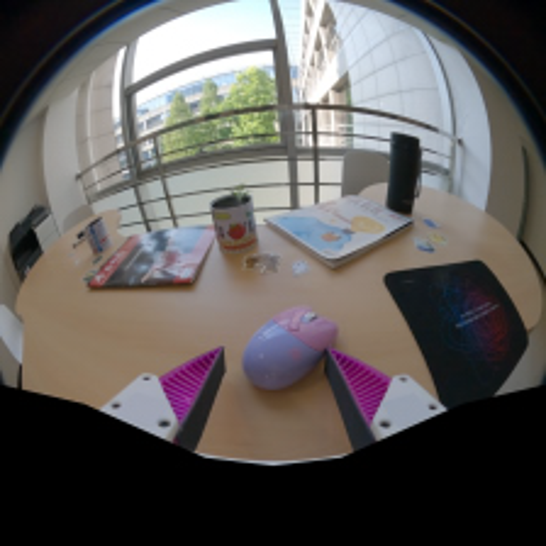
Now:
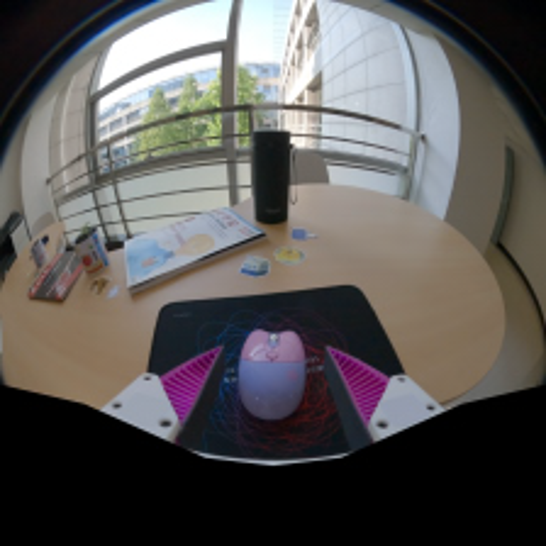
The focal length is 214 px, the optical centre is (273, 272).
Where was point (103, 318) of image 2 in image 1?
[310, 296]
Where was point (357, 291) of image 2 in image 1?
[483, 264]
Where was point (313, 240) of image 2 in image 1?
[440, 228]
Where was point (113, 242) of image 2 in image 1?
hidden
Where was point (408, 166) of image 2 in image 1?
[449, 168]
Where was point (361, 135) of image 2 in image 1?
hidden
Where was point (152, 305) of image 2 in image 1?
[370, 277]
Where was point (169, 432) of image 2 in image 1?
on the gripper
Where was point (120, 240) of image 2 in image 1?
hidden
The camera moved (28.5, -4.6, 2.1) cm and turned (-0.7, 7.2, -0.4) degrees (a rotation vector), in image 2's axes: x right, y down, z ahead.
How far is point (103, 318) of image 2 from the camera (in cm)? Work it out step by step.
In image 1: (310, 296)
Lens distortion: too large to triangulate
Depth ≈ 25.3 cm
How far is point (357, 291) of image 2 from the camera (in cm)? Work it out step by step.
In image 1: (483, 264)
Lens distortion: too large to triangulate
Depth ≈ 30.5 cm
